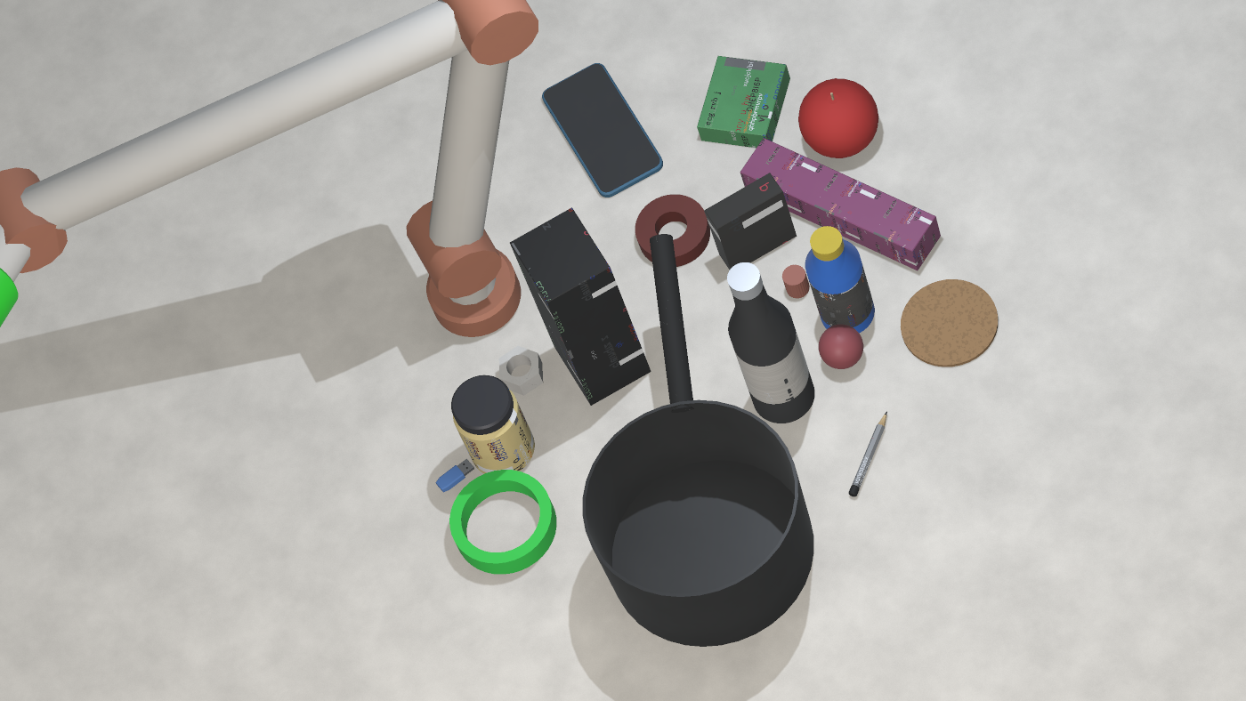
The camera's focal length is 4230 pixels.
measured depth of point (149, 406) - 414 cm
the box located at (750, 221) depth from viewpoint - 403 cm
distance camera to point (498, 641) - 395 cm
